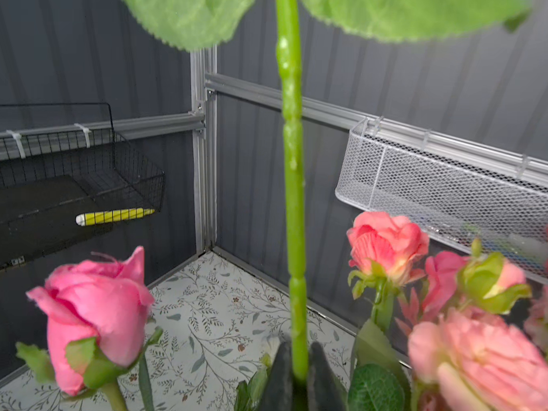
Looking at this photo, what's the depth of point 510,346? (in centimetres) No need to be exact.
11 cm
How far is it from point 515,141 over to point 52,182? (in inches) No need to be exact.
30 in
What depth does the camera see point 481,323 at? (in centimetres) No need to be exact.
13 cm
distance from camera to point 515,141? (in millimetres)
376 mm
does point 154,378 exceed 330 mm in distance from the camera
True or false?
true
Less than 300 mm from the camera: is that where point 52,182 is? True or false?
false
